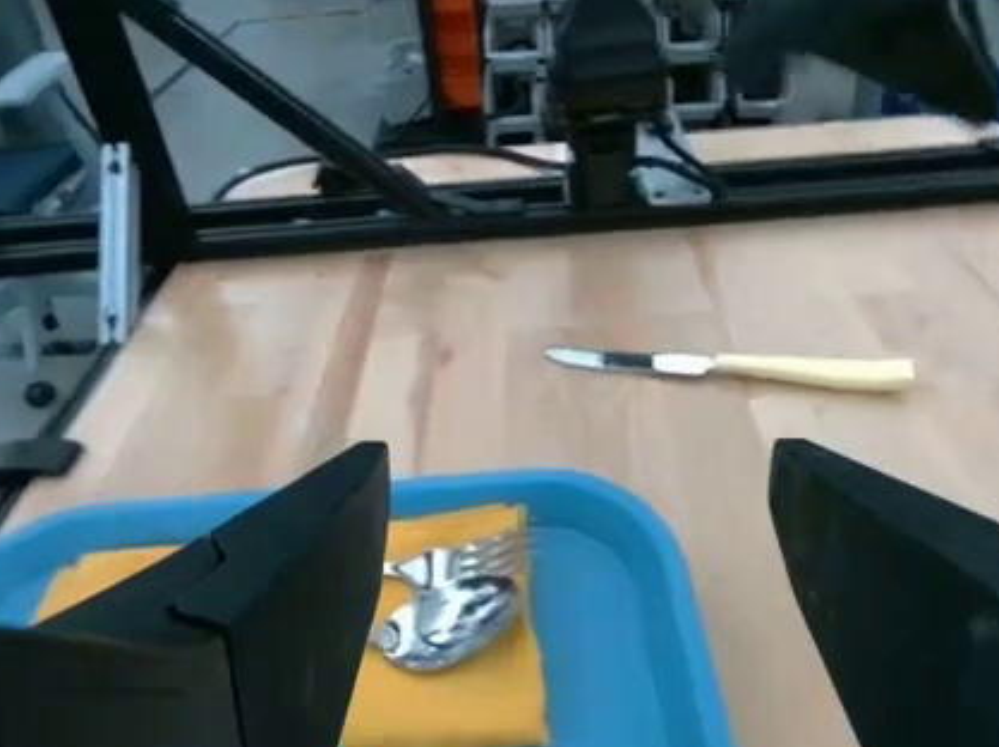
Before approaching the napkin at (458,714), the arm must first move 2.8 cm to the left and 18.8 cm down.
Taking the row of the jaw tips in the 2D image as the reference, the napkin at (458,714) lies below it.
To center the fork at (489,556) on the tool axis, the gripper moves 1.7 cm to the left and 16.2 cm down.
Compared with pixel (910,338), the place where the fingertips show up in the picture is lower.
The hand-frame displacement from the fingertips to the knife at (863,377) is 19.5 cm to the right, 12.3 cm down and 31.1 cm forward.
